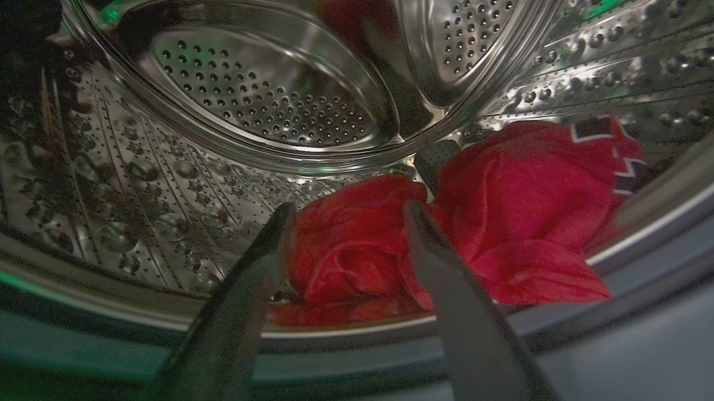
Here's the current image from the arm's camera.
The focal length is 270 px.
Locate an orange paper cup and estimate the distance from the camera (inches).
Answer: No orange paper cup in view, so I can't say.
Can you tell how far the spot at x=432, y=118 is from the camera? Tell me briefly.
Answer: 17.0 inches from the camera.
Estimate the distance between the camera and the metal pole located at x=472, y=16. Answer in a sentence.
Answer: The camera can't see the metal pole from here.
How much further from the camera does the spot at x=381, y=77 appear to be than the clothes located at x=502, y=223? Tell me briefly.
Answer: Close to 8.9 inches.
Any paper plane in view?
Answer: nope
